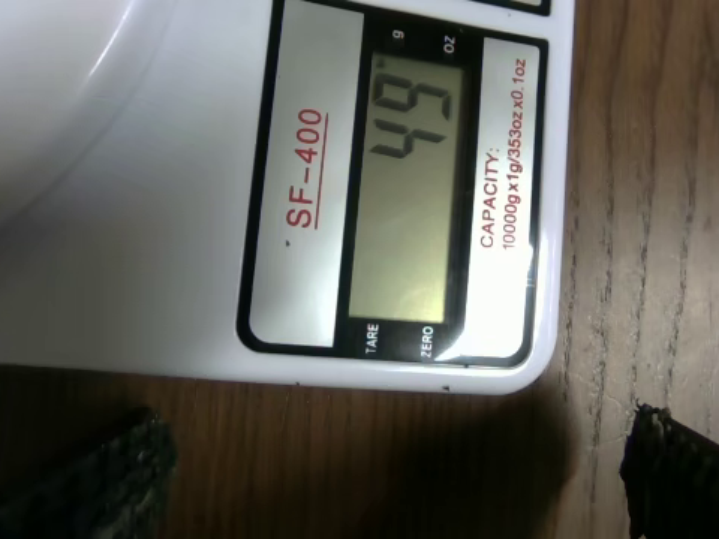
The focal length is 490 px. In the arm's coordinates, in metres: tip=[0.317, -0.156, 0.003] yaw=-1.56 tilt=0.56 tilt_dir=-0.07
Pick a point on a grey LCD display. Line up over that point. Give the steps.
Grey LCD display: at (415, 114)
Spot straight below the gripper: (396, 426)
Gap right in the picture ≈ 0.003 m
Gap up in the picture ≈ 0.065 m
Picture right, in the arm's axes = (cos(yaw), sin(yaw)) = (cos(-1.56), sin(-1.56)) = (0.011, -1.000)
Picture up, in the arm's axes = (-sin(yaw), cos(yaw)) = (1.000, 0.011)
Move = gap right × picture right + gap up × picture up = 0.003 × (0.011, -1.000) + 0.065 × (1.000, 0.011) = (0.065, -0.002) m
Goal = tip + move = (0.317, -0.156) + (0.065, -0.002) = (0.382, -0.158) m
Length of the move = √(0.065² + (-0.002)²) = 0.065 m
Already lined up (within 0.02 m)? 0.065 ≥ 0.02, so no
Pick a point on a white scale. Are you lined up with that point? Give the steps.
White scale: at (241, 180)
Spot straight below the gripper: (396, 426)
Gap right in the picture ≈ -0.030 m
Gap up in the picture ≈ 0.049 m
Picture right, in the arm's axes = (cos(yaw), sin(yaw)) = (cos(-1.56), sin(-1.56)) = (0.011, -1.000)
Picture up, in the arm's axes = (-sin(yaw), cos(yaw)) = (1.000, 0.011)
Move = gap right × picture right + gap up × picture up = -0.030 × (0.011, -1.000) + 0.049 × (1.000, 0.011) = (0.049, 0.031) m
Goal = tip + move = (0.317, -0.156) + (0.049, 0.031) = (0.366, -0.125) m
Length of the move = √(0.049² + 0.031²) = 0.058 m
Lined up (within 0.02 m)? 0.058 ≥ 0.02, so no
